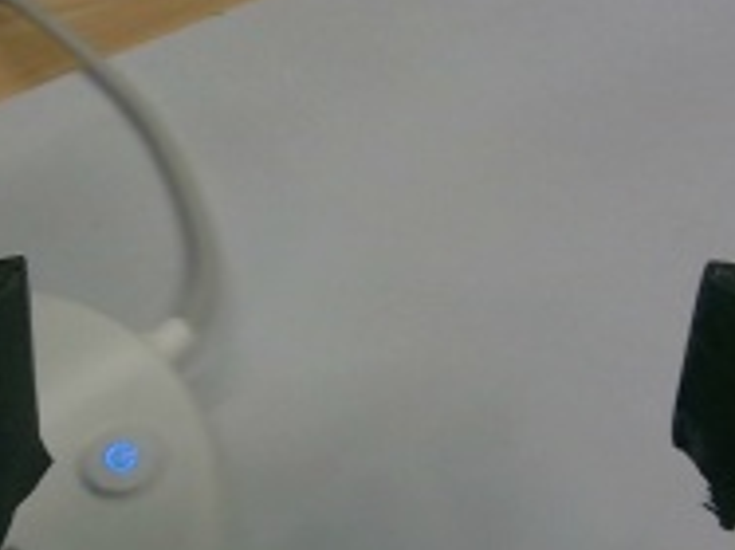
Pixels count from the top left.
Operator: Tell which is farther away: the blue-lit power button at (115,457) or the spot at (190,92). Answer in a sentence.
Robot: Checking the blue-lit power button at (115,457) against the spot at (190,92), the farther from the camera turns out to be the spot at (190,92).
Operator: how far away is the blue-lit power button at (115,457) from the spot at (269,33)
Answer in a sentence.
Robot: As the crow flies, the spot at (269,33) to the blue-lit power button at (115,457) is 20.9 centimetres.
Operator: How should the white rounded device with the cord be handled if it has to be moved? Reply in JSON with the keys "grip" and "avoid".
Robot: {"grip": "hold the solid body of the device", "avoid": "pulling on the cord or pressing the button"}
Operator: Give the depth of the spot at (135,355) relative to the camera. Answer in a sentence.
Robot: The distance between the camera and the spot at (135,355) comes out to 18.6 centimetres.
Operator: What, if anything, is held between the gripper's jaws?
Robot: Nothing
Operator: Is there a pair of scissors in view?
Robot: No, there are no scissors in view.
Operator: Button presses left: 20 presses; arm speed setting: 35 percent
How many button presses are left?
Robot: There are 20 presses left.
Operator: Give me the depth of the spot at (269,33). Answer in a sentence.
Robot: The camera sees the spot at (269,33) at a depth of 33.0 centimetres.
